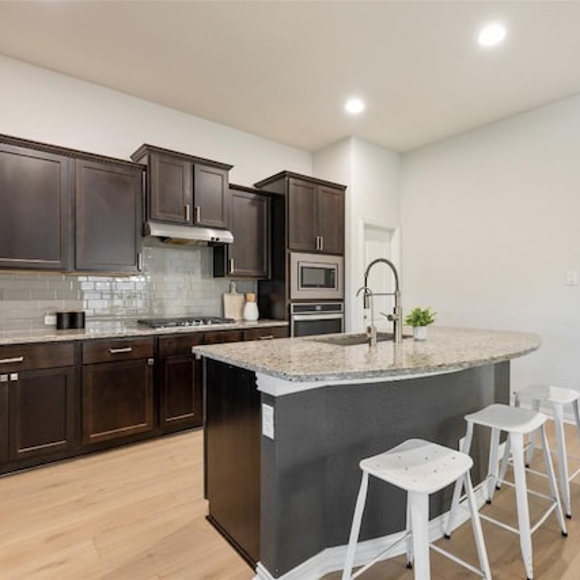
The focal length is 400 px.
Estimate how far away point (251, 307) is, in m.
4.219
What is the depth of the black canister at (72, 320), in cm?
322.3
